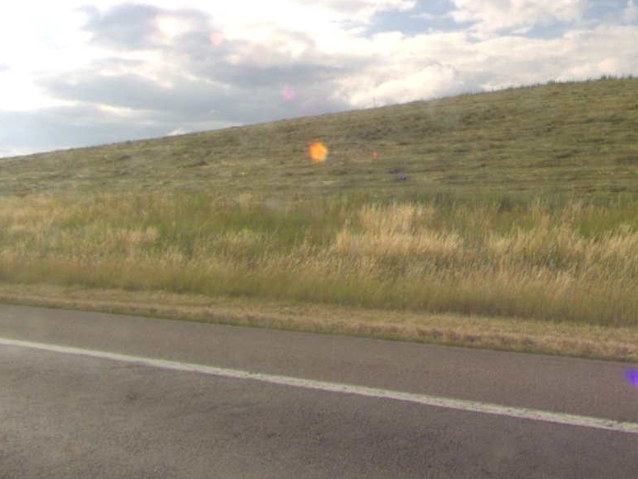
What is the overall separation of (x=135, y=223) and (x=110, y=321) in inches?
782

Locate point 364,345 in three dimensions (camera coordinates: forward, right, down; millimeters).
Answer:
(10488, 607, 1308)

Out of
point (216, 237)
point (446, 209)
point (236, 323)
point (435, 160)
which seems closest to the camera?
point (236, 323)

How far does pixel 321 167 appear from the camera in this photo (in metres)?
48.5

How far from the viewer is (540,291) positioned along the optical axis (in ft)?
43.7

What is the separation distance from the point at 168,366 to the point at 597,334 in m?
5.91

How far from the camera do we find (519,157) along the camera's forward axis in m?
40.2

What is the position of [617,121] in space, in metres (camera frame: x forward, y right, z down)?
(50.20, 19.42, -7.43)

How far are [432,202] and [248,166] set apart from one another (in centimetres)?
2501

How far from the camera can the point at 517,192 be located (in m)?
31.6

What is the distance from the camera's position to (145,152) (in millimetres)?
75858

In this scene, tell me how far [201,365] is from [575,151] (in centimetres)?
3321

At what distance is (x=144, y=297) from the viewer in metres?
17.9

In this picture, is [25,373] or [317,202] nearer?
[25,373]

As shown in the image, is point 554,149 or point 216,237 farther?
point 554,149

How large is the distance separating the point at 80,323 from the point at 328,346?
15.9 ft

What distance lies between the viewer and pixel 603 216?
20.2 m

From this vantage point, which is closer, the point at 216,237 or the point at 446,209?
the point at 216,237

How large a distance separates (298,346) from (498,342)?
255 cm

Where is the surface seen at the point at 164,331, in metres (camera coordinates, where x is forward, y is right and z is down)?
(12.31, -2.15, 1.27)

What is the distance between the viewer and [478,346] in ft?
32.9

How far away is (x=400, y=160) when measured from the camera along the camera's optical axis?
150ft

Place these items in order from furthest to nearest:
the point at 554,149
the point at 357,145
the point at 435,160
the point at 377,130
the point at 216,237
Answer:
the point at 377,130, the point at 357,145, the point at 435,160, the point at 554,149, the point at 216,237
